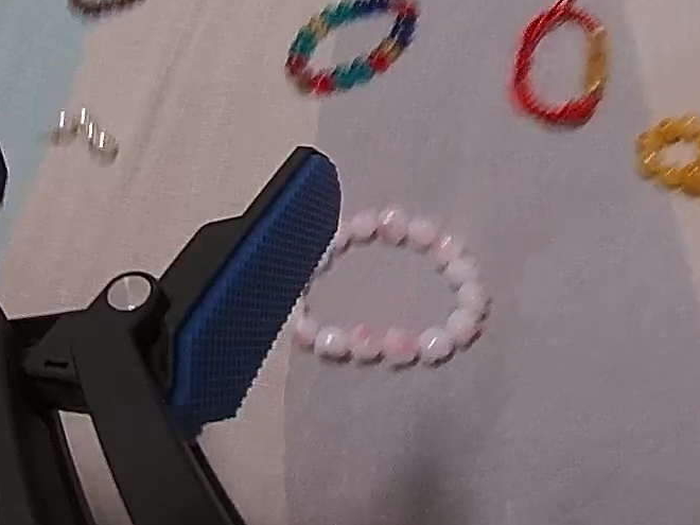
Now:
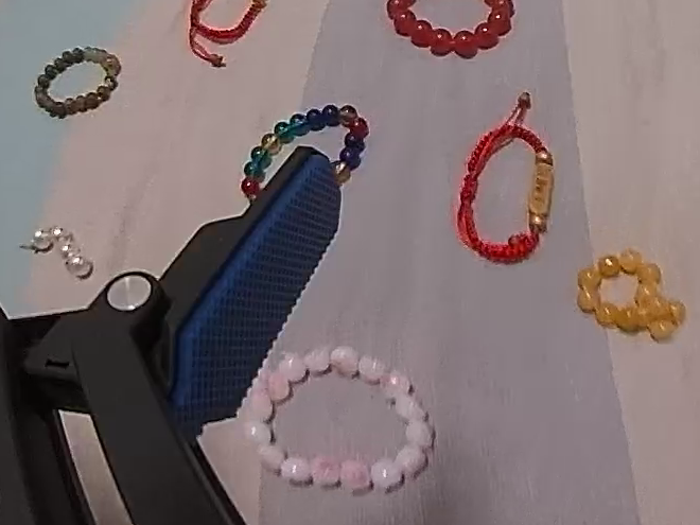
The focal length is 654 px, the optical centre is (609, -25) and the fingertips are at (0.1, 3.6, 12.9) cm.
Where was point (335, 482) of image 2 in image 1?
[376, 354]
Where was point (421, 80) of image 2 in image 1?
out of view
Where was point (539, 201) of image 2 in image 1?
[595, 70]
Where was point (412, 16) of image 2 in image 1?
out of view
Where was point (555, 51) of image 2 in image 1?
out of view
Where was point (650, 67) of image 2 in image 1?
out of view
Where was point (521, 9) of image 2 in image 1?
out of view
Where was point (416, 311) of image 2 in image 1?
[469, 176]
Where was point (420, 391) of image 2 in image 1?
[474, 254]
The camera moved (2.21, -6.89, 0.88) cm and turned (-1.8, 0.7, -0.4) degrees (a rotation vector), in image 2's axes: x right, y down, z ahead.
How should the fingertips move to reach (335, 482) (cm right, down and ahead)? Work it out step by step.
Same point in image 1: (376, 354)
Lens distortion: too large to triangulate
Depth ≈ 17.0 cm
Right of the camera ≈ -10.1 cm
Down from the camera ≈ 18.6 cm
Offset = (right, down, depth) - fingertips = (-10.1, 18.6, 17.0) - (0.1, 3.6, 12.9) = (-10.2, 15.0, 4.1) cm
Would closing now pinch that exact spot? no
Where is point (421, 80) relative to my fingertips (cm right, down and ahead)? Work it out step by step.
Same point in image 1: out of view, so can't triangulate
Depth ≈ 33.9 cm
Right of the camera ≈ -10.1 cm
Down from the camera ≈ 5.6 cm
Offset = (right, down, depth) - fingertips = (-10.1, 5.6, 33.9) - (0.1, 3.6, 12.9) = (-10.2, 2.0, 21.0) cm
Would closing now pinch that exact spot? no
